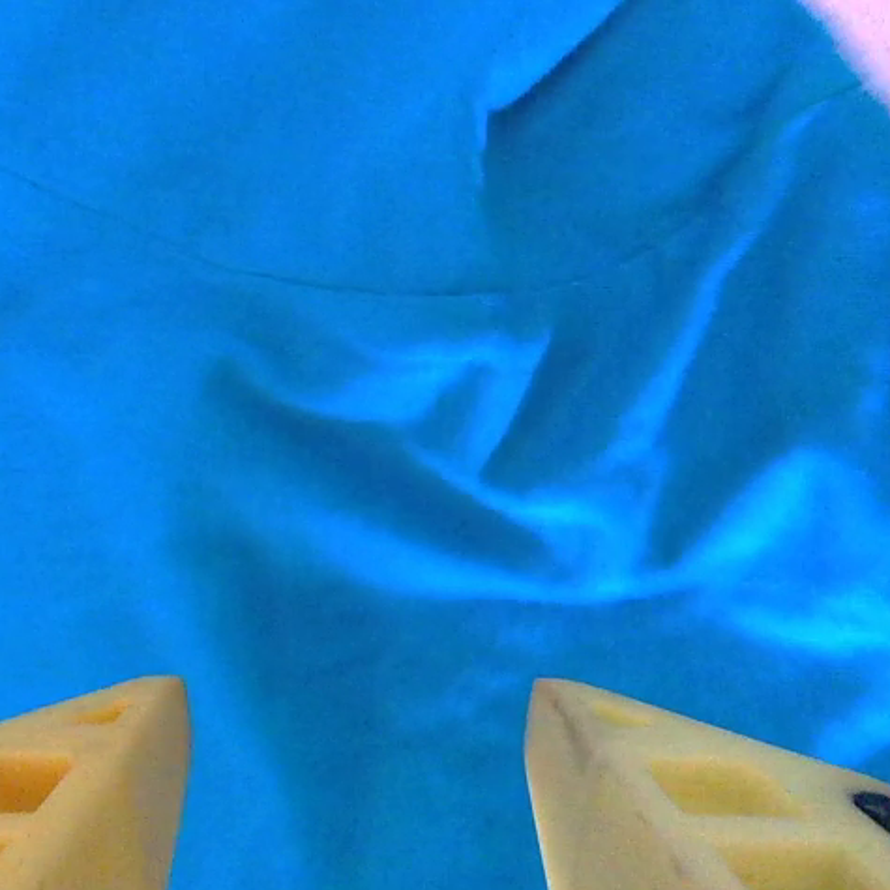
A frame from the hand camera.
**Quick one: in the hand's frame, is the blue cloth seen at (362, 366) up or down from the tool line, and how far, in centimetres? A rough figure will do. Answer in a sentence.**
Move 3 cm up.

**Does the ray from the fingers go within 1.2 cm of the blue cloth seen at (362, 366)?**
no

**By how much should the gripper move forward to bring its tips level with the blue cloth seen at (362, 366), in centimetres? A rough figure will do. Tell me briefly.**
Approximately 5 cm.

